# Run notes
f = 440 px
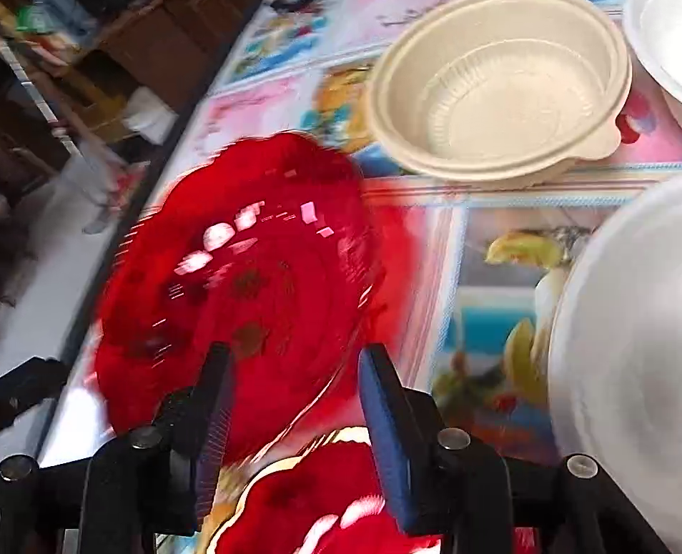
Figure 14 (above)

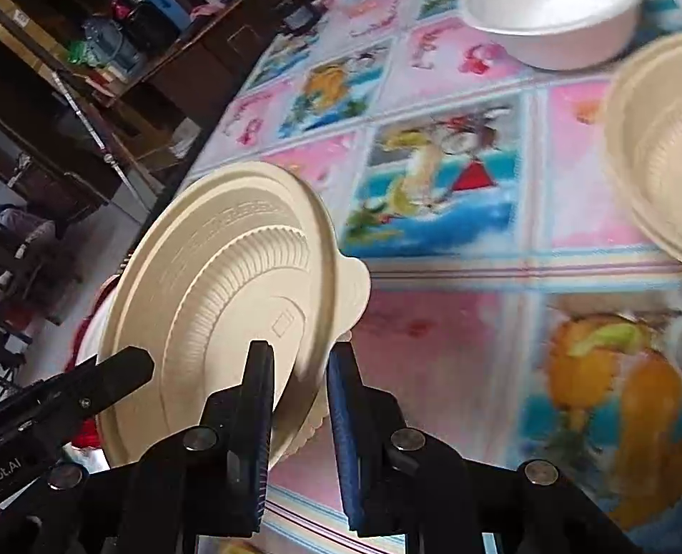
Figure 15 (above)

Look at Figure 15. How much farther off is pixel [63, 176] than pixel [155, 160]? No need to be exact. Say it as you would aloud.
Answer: Thirty-five inches
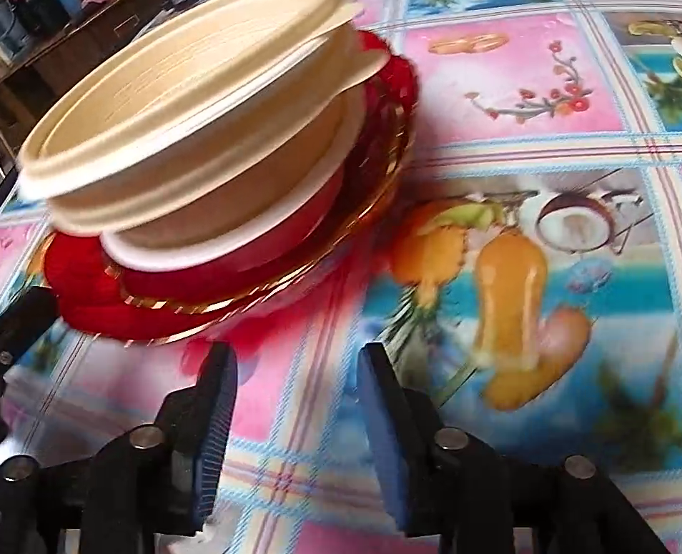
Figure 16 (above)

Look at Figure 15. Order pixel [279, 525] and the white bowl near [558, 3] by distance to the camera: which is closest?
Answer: Pixel [279, 525]
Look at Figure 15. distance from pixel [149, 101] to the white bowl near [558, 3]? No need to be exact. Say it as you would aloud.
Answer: Eighty-seven inches
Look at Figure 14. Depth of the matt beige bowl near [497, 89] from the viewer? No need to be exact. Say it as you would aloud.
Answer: Ten inches
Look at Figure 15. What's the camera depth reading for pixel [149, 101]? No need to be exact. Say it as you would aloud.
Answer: Seventy-nine inches
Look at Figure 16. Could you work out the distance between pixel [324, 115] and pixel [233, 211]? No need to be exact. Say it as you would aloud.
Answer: Two inches
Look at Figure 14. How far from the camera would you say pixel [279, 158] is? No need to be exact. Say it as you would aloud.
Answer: Ten inches
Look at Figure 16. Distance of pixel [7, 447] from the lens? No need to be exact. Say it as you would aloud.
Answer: Seven inches
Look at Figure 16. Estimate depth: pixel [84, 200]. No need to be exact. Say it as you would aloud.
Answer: Five inches
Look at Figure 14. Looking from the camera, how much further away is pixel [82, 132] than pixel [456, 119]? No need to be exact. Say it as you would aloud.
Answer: Sixty-four inches
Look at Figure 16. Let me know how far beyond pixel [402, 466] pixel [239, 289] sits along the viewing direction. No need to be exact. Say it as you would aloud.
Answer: Three inches
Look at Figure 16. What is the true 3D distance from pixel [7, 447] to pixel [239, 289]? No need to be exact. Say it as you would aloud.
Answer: Seven inches
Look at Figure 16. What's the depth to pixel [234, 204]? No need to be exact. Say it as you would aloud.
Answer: Five inches
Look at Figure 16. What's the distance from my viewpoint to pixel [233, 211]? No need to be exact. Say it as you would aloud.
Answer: Five inches
